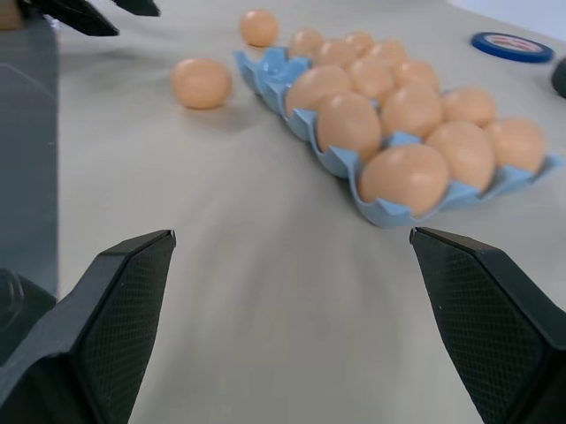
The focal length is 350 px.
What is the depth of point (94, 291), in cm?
6.4
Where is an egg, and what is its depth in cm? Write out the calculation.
Pixel: (409, 174)
Edges: (366, 165), (446, 188)
Size in the image = √((446 − 366)² + (188 − 165)²) = 83 px
Physical size ≈ 4.3 cm
Distance = focal length × physical size ÷ size in the image = 350 × 4.3 ÷ 83 = 18.1 cm
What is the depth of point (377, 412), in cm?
12.5
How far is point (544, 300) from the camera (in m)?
0.063
